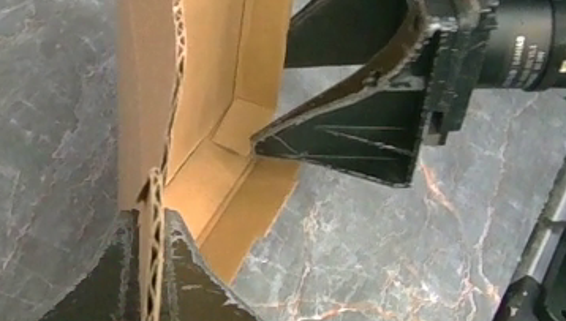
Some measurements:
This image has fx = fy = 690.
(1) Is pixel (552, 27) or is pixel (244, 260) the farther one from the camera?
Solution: Pixel (244, 260)
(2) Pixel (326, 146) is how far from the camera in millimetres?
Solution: 349 mm
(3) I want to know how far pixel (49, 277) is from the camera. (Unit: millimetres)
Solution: 314 mm
